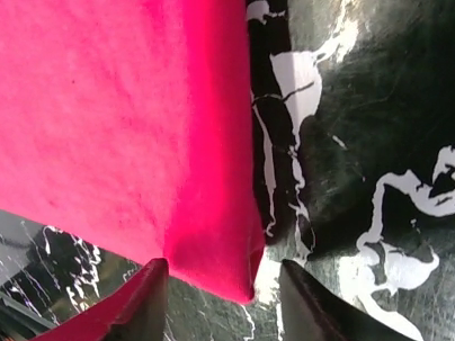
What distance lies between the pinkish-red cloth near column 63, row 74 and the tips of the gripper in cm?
8.2cm
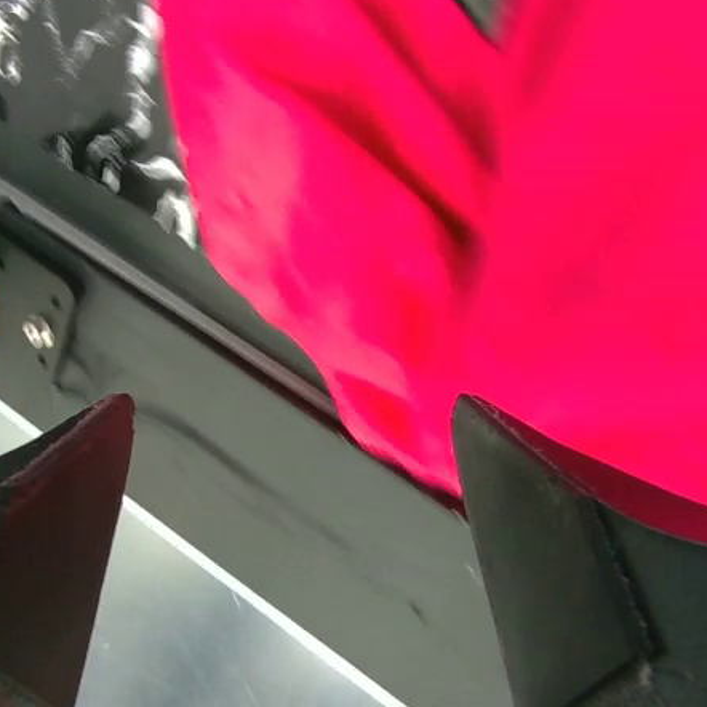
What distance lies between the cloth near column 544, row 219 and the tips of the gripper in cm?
9.4cm
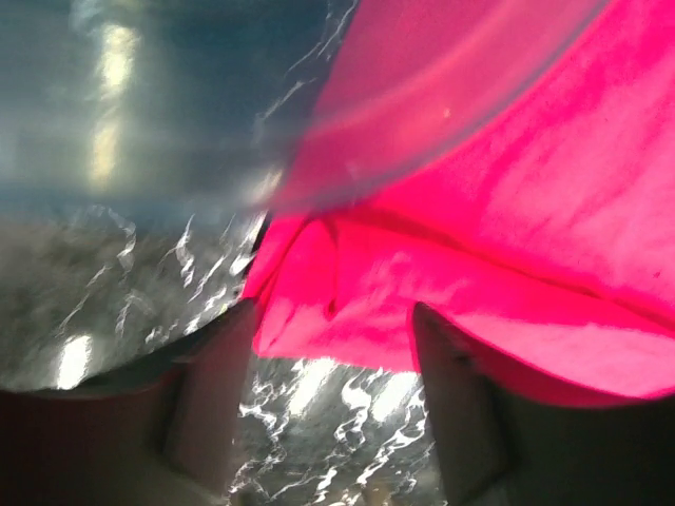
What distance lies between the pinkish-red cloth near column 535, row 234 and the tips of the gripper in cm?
11.9cm
